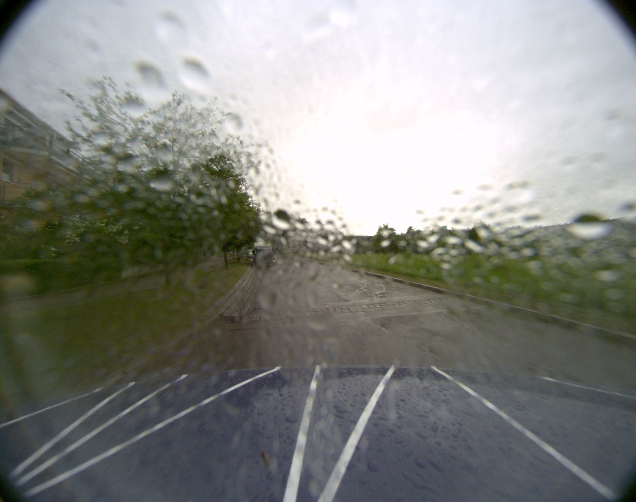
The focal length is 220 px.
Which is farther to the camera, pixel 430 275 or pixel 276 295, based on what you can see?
pixel 430 275

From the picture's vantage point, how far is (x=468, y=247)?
43765 mm

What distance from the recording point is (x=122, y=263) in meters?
10.5

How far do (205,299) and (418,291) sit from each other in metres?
7.05

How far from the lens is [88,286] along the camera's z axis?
897 centimetres

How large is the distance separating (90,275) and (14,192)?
347 inches

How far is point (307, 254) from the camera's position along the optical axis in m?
34.9

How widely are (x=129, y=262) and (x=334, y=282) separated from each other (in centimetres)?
1072

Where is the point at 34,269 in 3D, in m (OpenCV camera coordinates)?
(-8.86, 0.51, 6.95)

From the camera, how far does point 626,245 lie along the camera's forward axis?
5048 cm

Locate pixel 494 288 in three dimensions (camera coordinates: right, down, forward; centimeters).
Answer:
(545, 109, 693)

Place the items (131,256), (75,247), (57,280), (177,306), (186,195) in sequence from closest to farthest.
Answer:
(186,195) < (177,306) < (57,280) < (75,247) < (131,256)

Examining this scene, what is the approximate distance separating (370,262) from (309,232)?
28754 mm

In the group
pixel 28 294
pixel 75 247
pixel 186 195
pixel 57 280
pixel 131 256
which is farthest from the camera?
pixel 131 256

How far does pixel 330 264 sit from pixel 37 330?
17779 mm

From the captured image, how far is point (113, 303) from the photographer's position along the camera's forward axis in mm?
5868

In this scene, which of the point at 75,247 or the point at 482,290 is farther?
the point at 75,247

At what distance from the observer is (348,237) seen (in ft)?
149

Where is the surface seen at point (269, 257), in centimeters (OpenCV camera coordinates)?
(-416, 38, 1872)

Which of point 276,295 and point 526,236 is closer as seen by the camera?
point 276,295

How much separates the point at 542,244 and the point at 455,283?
181 ft

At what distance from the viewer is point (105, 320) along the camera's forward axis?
4.58 meters

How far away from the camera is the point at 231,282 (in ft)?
31.8
